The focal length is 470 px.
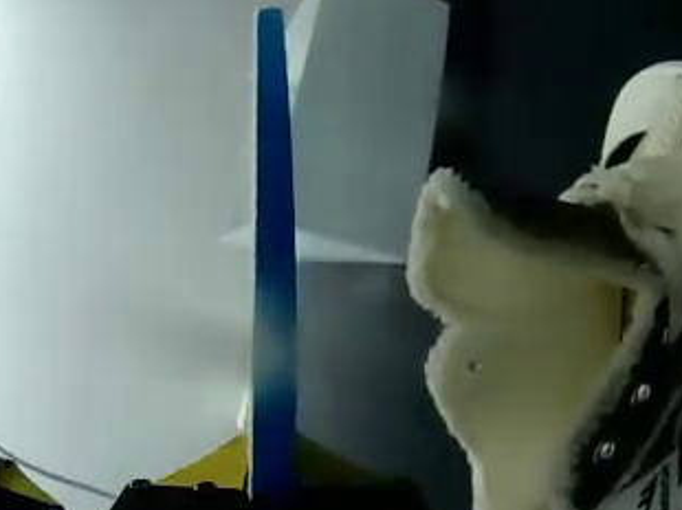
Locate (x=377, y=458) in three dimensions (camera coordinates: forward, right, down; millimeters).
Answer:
(383, 36, 178)

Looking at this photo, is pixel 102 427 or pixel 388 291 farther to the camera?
pixel 102 427

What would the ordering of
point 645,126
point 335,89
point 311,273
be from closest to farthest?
point 645,126
point 335,89
point 311,273

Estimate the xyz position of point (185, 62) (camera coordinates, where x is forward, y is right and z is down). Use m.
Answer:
(1.573, -0.561, -0.733)

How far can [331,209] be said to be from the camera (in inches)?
15.75

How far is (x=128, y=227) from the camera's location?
1.471 metres

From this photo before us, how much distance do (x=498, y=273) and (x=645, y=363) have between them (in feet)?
0.211

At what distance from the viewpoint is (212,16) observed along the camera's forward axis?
1617 millimetres

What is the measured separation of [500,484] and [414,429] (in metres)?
0.181

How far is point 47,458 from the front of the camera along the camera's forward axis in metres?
1.292

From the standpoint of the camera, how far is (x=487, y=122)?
1.176ft

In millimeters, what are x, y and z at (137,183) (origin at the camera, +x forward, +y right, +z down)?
(1492, -699, -255)

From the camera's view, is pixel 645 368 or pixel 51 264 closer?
pixel 645 368

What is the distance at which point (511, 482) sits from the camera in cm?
16.9

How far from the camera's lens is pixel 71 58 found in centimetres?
142.0

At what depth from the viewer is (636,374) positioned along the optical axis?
10.6 centimetres

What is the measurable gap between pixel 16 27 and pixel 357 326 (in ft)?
5.952

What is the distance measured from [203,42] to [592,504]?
6.017ft

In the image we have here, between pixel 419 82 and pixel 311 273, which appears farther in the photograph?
pixel 311 273

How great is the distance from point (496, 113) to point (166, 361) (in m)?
1.428

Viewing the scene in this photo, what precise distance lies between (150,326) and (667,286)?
1.571 m

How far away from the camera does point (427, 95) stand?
1.435 feet

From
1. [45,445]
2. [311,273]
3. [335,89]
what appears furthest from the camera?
[45,445]
